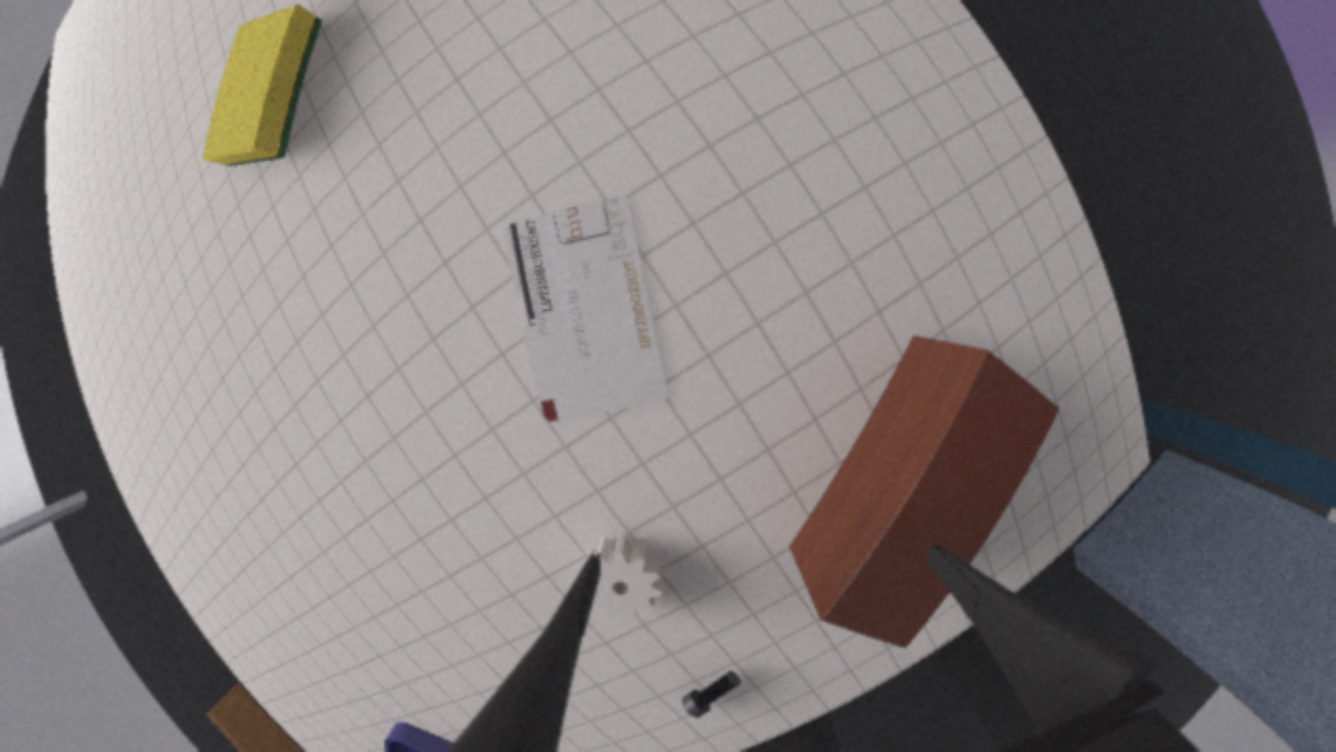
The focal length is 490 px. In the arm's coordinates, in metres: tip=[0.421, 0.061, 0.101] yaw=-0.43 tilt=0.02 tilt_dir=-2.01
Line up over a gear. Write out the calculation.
Gear: at (631, 573)
Going straight down, the gripper lands at: (746, 484)
Error right in the image ~ -0.048 m
Error up in the image ~ -0.035 m
Image right, in the arm's axes = (cos(yaw), sin(yaw)) = (cos(-0.43), sin(-0.43)) = (0.909, -0.417)
Image up, in the arm's axes = (-sin(yaw), cos(yaw)) = (0.417, 0.909)
Move = error right * image right + error up * image up = -0.048 * (0.909, -0.417) + (-0.035) * (0.417, 0.909) = (-0.058, -0.012) m
New position = tip + move = (0.421, 0.061) + (-0.058, -0.012) = (0.363, 0.049) m
Distance to move = sqrt((-0.058)**2 + (-0.012)**2) = 0.059 m
Lined up before the move (within 0.02 m)? 0.059 >= 0.02, so no
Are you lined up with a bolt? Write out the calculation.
Bolt: at (708, 694)
Going straight down, the gripper lands at: (746, 484)
Error right in the image ~ -0.010 m
Error up in the image ~ -0.119 m
Image right, in the arm's axes = (cos(yaw), sin(yaw)) = (cos(-0.43), sin(-0.43)) = (0.909, -0.417)
Image up, in the arm's axes = (-sin(yaw), cos(yaw)) = (0.417, 0.909)
Move = error right * image right + error up * image up = -0.010 * (0.909, -0.417) + (-0.119) * (0.417, 0.909) = (-0.059, -0.104) m
New position = tip + move = (0.421, 0.061) + (-0.059, -0.104) = (0.362, -0.043) m
Distance to move = sqrt((-0.059)**2 + (-0.104)**2) = 0.120 m
Lined up (within 0.02 m)? 0.120 >= 0.02, so no
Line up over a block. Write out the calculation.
Block: at (919, 487)
Going straight down, the gripper lands at: (746, 484)
Error right in the image ~ 0.051 m
Error up in the image ~ 0.020 m
Image right, in the arm's axes = (cos(yaw), sin(yaw)) = (cos(-0.43), sin(-0.43)) = (0.909, -0.417)
Image up, in the arm's axes = (-sin(yaw), cos(yaw)) = (0.417, 0.909)
Move = error right * image right + error up * image up = 0.051 * (0.909, -0.417) + 0.020 * (0.417, 0.909) = (0.055, -0.003) m
New position = tip + move = (0.421, 0.061) + (0.055, -0.003) = (0.476, 0.058) m
Distance to move = sqrt(0.055**2 + (-0.003)**2) = 0.055 m
Lined up before the move (within 0.02 m)? 0.055 >= 0.02, so no
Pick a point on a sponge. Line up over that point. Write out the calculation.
Sponge: at (261, 88)
Going straight down, the gripper lands at: (746, 484)
Error right in the image ~ -0.243 m
Error up in the image ~ 0.194 m
Image right, in the arm's axes = (cos(yaw), sin(yaw)) = (cos(-0.43), sin(-0.43)) = (0.909, -0.417)
Image up, in the arm's axes = (-sin(yaw), cos(yaw)) = (0.417, 0.909)
Move = error right * image right + error up * image up = -0.243 * (0.909, -0.417) + 0.194 * (0.417, 0.909) = (-0.140, 0.278) m
New position = tip + move = (0.421, 0.061) + (-0.140, 0.278) = (0.281, 0.339) m
Distance to move = sqrt((-0.140)**2 + 0.278**2) = 0.311 m
Lined up before the move (within 0.02 m)? 0.311 >= 0.02, so no
